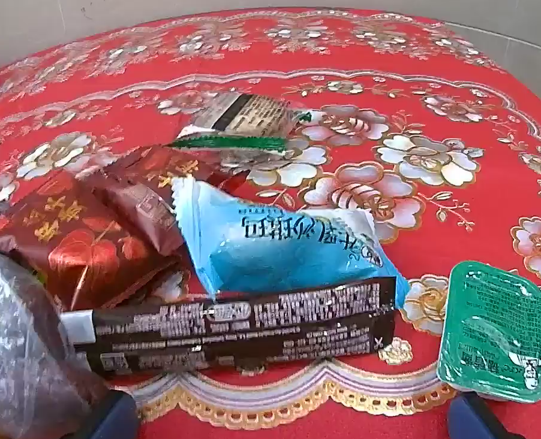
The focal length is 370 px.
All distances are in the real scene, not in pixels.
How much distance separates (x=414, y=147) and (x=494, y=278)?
0.376 ft

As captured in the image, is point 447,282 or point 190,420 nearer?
point 190,420

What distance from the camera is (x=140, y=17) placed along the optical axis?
52.1 cm

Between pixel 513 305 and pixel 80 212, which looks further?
pixel 80 212

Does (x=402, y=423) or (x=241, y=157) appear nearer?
(x=402, y=423)

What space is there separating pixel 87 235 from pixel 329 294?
3.70 inches

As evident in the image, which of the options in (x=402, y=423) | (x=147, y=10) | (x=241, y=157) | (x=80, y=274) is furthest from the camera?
(x=147, y=10)

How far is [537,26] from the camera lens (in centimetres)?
50.2

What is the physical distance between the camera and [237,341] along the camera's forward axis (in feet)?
0.358

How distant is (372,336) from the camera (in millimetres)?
116

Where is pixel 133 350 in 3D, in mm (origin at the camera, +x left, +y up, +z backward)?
(45, -40, -107)

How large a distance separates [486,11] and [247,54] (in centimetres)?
48.3

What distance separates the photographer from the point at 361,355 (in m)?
0.118

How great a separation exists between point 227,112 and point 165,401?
150 millimetres

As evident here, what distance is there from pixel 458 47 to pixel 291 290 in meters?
0.440

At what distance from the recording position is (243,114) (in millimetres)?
197

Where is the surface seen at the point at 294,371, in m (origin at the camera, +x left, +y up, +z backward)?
(-0.008, -0.050, -0.115)

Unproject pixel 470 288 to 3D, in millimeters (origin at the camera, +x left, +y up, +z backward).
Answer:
(-70, -22, -115)

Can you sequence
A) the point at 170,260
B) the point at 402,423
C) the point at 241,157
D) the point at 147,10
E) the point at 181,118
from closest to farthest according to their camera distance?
the point at 402,423 → the point at 170,260 → the point at 241,157 → the point at 181,118 → the point at 147,10

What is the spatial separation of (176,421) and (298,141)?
0.538ft

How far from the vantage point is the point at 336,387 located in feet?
0.361

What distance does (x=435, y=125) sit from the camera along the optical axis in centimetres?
23.3

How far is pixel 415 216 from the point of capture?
0.549 feet
